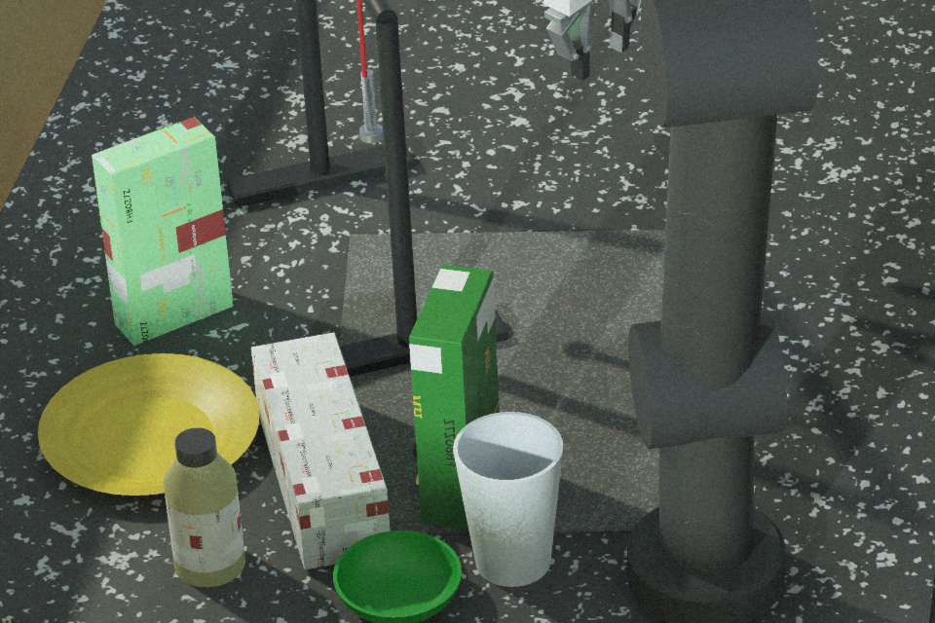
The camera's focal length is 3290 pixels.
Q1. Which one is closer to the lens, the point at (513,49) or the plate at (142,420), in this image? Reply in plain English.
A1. The plate at (142,420) is nearer the lens.

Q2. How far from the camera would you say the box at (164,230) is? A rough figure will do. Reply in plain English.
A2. 2.6 m.

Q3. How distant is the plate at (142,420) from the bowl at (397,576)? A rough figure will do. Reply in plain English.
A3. approx 0.3 m

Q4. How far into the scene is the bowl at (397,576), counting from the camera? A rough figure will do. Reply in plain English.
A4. 2.4 m.

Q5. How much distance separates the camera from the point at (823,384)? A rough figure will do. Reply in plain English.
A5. The camera is 2.6 m from the point at (823,384).

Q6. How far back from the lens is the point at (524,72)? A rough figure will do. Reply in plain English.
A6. It's about 3.0 m away.

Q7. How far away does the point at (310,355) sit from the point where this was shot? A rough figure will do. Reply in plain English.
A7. Its depth is about 2.6 m.

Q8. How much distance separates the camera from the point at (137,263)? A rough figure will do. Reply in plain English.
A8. The point at (137,263) sits about 2.6 m away.

